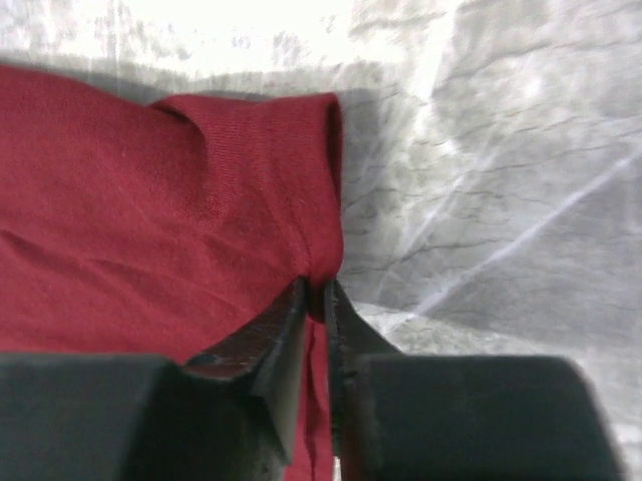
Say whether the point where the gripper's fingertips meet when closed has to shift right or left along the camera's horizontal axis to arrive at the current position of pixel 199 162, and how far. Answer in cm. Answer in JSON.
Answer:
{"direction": "left", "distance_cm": 3.9}

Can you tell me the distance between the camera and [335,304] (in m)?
0.114

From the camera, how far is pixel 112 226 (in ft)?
0.540

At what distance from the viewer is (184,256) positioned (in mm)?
160

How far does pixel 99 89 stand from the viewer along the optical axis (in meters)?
0.136

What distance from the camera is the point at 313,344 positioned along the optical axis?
162 millimetres

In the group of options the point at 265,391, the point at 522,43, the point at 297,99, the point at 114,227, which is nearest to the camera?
the point at 265,391

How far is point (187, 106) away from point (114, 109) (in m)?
0.028

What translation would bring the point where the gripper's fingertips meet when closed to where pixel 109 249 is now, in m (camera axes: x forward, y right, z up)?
(0.022, -0.090, 0.014)

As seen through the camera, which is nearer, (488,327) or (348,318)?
(348,318)

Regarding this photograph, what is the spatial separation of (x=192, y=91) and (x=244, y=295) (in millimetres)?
78

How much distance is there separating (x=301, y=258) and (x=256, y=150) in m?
0.041

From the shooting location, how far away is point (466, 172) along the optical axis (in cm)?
11.4

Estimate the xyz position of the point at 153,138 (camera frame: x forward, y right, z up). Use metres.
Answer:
(0.132, -0.059, 0.034)

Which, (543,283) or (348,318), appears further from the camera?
(543,283)

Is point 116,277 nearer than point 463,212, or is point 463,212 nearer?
point 463,212

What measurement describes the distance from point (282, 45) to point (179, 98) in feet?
0.129

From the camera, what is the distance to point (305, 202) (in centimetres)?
12.8

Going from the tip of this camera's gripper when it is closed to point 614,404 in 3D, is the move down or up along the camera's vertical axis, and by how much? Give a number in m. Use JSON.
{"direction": "down", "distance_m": 0.040}

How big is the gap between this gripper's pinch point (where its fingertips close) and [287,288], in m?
0.019

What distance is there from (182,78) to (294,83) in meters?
0.040

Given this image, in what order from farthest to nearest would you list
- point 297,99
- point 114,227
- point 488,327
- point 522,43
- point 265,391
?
1. point 114,227
2. point 488,327
3. point 297,99
4. point 522,43
5. point 265,391

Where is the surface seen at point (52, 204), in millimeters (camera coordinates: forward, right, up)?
(168, -119, 14)

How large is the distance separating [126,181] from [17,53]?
0.066 metres

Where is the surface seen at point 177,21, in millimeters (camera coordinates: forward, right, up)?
(120, -47, 67)

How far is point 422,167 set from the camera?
11.8cm

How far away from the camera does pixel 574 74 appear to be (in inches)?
3.72
